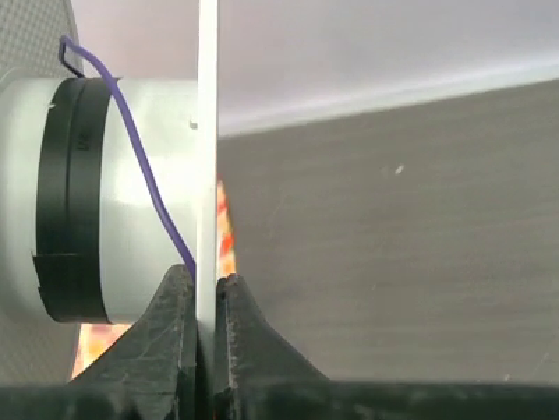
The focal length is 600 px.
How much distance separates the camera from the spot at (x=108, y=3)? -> The distance between the lens and the spot at (x=108, y=3) is 76.0 centimeters.
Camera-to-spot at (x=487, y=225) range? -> In this image, the depth of the spot at (x=487, y=225) is roughly 68.8 centimeters.
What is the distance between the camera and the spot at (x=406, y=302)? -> The camera is separated from the spot at (x=406, y=302) by 67.2 centimeters.
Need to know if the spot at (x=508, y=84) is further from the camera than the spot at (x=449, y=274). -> Yep
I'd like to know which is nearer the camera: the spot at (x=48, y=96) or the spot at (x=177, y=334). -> Of the spot at (x=48, y=96) and the spot at (x=177, y=334), nearest the camera position is the spot at (x=177, y=334).
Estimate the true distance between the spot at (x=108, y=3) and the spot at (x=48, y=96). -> Taking depth into account, the spot at (x=108, y=3) and the spot at (x=48, y=96) are 65.9 centimeters apart.
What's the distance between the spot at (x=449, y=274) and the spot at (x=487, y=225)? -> The spot at (x=487, y=225) lies at a distance from the spot at (x=449, y=274) of about 7.1 centimeters.
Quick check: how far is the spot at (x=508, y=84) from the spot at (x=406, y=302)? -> In the real scene, the spot at (x=508, y=84) and the spot at (x=406, y=302) are separated by 31.7 centimeters, point to point.
